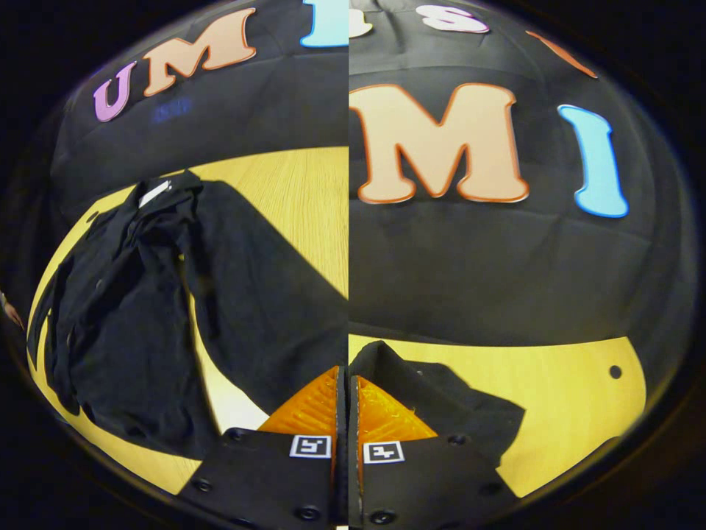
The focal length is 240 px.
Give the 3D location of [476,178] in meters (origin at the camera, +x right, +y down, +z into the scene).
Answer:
(0.252, -0.206, 0.423)

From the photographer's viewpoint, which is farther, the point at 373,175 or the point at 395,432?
the point at 373,175

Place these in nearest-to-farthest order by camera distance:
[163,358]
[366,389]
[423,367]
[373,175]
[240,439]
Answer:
[240,439] → [366,389] → [163,358] → [423,367] → [373,175]

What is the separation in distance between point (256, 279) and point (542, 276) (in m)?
0.541

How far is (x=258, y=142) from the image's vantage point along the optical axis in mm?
521

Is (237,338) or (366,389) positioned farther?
(237,338)

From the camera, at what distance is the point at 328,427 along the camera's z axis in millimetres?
68

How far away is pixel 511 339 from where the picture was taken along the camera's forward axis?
1.534 feet

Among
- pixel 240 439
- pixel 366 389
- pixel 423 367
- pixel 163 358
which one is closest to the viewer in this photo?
pixel 240 439

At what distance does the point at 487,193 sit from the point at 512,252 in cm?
14.7

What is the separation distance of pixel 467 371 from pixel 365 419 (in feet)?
1.327

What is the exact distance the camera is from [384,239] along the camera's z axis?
552 millimetres

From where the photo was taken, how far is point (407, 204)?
505 millimetres

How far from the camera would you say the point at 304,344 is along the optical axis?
6.10 inches

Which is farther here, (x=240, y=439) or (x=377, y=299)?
(x=377, y=299)

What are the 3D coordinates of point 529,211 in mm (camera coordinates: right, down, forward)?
(363, -136, 394)

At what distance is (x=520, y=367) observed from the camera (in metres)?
0.355

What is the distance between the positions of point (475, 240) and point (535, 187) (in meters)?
0.197

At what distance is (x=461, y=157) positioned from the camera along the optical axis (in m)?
0.419

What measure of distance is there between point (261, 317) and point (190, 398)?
101mm

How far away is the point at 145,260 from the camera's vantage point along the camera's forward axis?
19.1 centimetres

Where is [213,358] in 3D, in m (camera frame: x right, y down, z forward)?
(-0.107, 0.078, 0.150)

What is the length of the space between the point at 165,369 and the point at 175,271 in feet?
0.367
